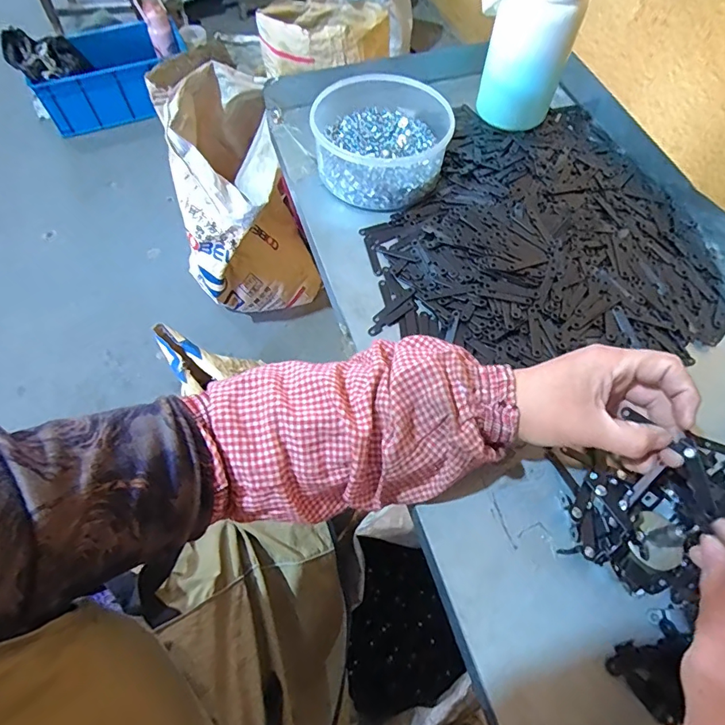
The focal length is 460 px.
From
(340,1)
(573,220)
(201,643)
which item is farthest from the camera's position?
(340,1)

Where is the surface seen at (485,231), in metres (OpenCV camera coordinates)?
(0.126, -0.134, 0.467)

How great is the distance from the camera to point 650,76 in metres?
1.282

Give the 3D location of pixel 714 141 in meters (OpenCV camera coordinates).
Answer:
(0.896, -0.562, 1.159)

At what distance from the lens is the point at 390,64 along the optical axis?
606 mm

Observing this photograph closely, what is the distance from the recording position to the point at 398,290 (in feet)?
1.469

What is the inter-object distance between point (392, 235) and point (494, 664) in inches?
15.20

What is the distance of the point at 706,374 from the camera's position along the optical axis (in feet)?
1.374

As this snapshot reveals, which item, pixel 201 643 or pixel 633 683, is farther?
pixel 201 643

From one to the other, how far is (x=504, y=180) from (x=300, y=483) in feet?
1.335

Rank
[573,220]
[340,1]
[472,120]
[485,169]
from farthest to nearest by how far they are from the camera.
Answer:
[340,1]
[472,120]
[485,169]
[573,220]

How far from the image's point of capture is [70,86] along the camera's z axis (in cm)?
192.2

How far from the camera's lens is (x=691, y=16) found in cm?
113.0

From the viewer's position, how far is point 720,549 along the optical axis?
279 mm

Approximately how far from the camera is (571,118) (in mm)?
595

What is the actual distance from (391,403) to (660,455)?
18.1 cm

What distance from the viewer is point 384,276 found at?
458 mm

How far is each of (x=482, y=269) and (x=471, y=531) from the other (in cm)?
24.3

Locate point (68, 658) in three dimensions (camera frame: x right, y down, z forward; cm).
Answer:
(-14.3, 14.4, 22.2)

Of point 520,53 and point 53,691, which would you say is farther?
point 520,53

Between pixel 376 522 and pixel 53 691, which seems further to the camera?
pixel 376 522

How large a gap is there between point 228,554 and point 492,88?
636 mm

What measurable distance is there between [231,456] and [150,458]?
0.053 m
